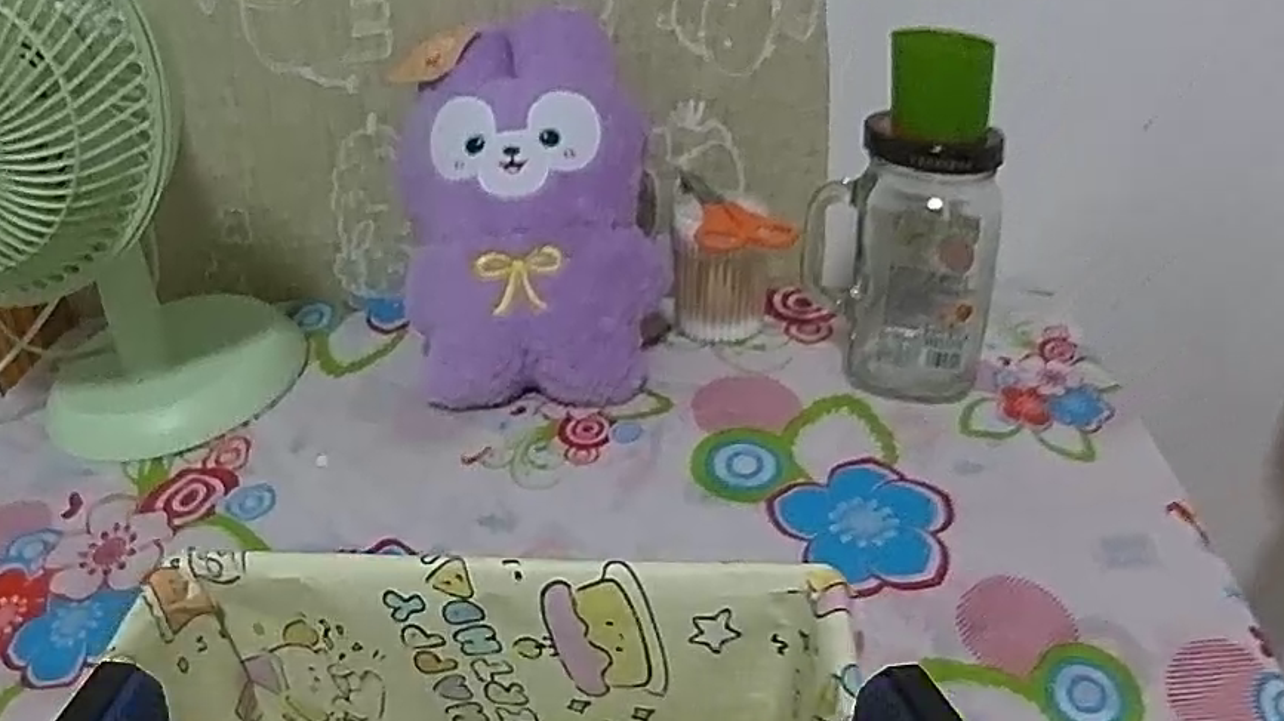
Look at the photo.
In the camera's image, would moving the green lid straight to the left head it toward the purple plush? -> yes
Rotate this image 180 degrees: would the green lid then appear lower than the purple plush? -> yes
To slide the green lid toward the centre of the photo, which side of it should I push, left or right? -> right
In a largest-first ranking, would it be wrong to place the purple plush behind the green lid? -> yes
Zoomed in at the bottom of this image and scrolling up, which of the purple plush or the green lid comes into view first? -> the purple plush
